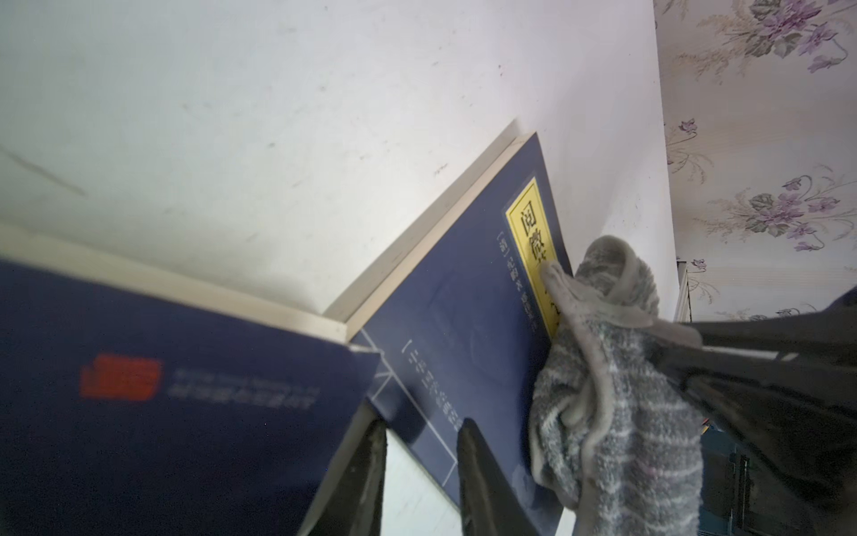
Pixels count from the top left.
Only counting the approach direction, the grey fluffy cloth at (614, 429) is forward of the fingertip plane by 0.03 metres.
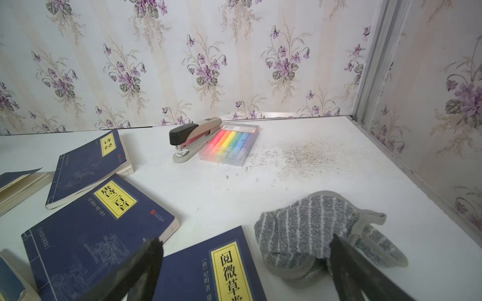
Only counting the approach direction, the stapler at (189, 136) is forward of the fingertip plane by 0.28 metres.
